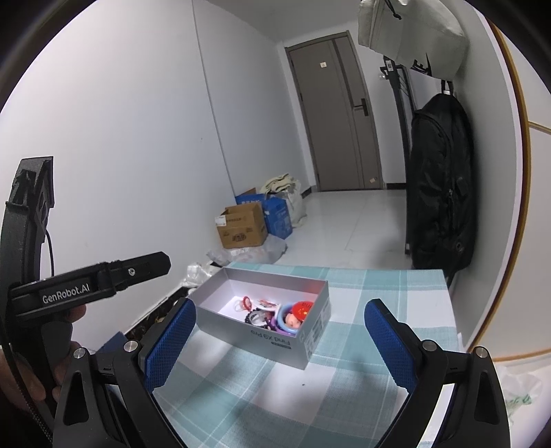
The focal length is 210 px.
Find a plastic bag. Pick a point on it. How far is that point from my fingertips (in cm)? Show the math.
Where the fingertips would meet: at (282, 297), depth ≈ 12.9 cm
Plastic bag: at (267, 254), depth ≈ 121.9 cm
Ahead = object depth - fingertip depth = 121.9 - 12.9 = 109.0 cm
Right of the fingertips ≈ -8.0 cm
Down from the fingertips ≈ 5.1 cm
Total distance = √(ahead² + right² + down²) = √(109.0² + (-8.0)² + 5.1²) = 109.4 cm
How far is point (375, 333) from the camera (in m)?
0.09
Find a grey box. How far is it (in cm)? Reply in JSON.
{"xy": [228, 283], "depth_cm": 35.1}
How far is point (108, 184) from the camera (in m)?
0.71
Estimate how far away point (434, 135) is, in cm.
30.2
